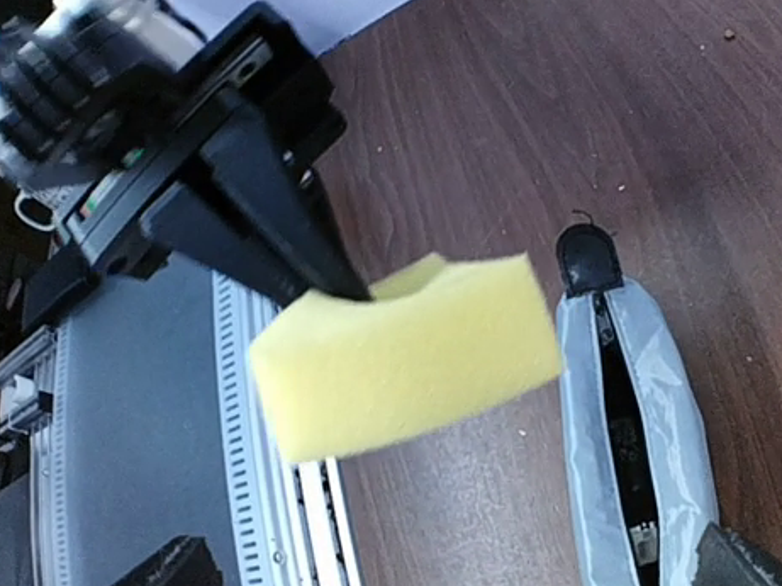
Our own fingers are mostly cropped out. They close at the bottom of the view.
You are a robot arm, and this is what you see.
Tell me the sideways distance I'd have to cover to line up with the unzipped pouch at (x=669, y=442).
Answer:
Right by 10.5cm
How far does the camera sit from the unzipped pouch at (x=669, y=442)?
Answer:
25.7cm
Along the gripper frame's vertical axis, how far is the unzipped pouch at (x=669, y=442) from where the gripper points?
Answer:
Down by 9.3cm
